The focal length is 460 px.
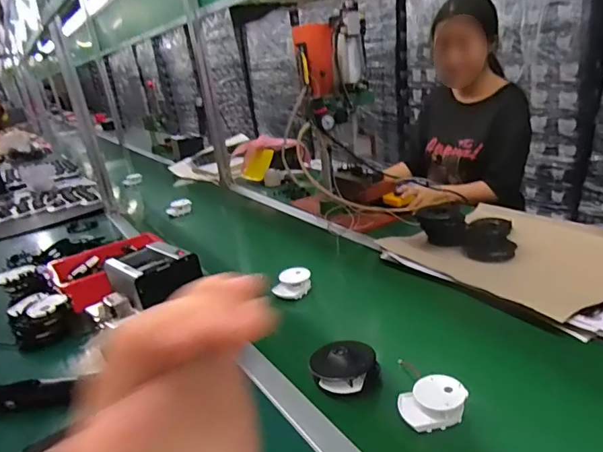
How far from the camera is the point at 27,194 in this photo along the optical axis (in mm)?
2071

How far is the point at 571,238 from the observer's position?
0.978 metres

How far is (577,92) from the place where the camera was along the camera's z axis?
193.4 centimetres

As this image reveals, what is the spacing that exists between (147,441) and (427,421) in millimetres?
473

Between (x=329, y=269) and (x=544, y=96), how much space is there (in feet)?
4.554

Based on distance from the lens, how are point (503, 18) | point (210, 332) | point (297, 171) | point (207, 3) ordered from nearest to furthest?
point (210, 332) < point (297, 171) < point (207, 3) < point (503, 18)

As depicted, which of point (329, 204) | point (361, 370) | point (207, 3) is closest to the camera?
point (361, 370)

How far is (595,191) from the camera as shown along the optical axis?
199.8 cm

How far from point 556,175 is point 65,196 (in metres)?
2.159

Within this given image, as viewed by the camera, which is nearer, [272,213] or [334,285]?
[334,285]

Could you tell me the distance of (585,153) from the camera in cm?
201.9

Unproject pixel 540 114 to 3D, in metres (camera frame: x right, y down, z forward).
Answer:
(1.093, -0.504, 2.083)

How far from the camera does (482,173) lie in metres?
1.368

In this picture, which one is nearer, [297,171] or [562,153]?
[297,171]

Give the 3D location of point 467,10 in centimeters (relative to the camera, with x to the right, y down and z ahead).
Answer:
(46.5, -59.5, 130.4)

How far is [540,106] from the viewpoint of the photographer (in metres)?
2.078

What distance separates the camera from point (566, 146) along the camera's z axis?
208.1cm

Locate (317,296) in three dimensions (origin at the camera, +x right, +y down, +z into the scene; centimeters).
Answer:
(5.3, 22.0, 139.7)

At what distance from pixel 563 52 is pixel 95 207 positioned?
199.0cm

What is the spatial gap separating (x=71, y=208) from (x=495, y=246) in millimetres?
1510

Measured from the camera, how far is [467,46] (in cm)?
127.9

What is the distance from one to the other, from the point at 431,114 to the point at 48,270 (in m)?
1.237

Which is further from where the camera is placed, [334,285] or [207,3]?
[207,3]
